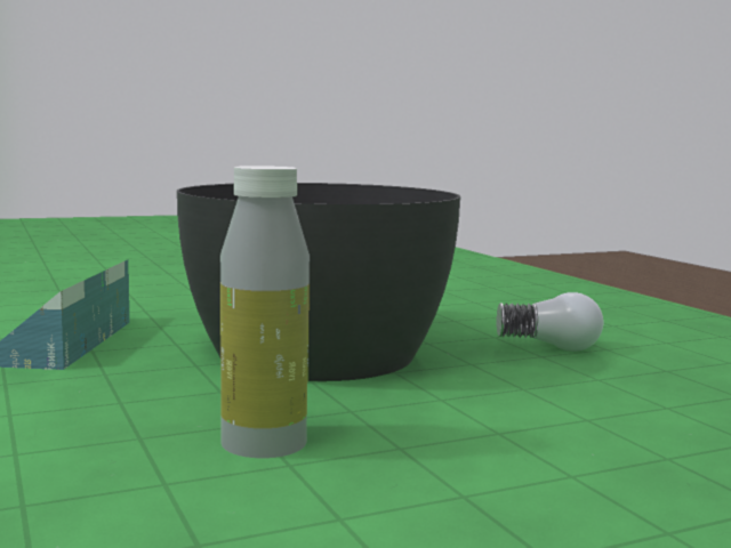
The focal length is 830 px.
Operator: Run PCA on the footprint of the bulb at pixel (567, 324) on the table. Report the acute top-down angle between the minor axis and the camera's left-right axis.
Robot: Around 90°.
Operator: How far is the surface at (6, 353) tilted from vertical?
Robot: Around 0°.
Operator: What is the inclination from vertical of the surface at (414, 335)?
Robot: Around 22°.
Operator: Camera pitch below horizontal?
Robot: Around 10°.
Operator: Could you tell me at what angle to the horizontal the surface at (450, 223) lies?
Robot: Around 87°.
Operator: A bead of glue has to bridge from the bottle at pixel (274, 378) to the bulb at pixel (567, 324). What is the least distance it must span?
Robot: Around 8.6 in.
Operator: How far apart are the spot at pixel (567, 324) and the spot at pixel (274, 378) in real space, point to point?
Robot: Around 10.8 in.
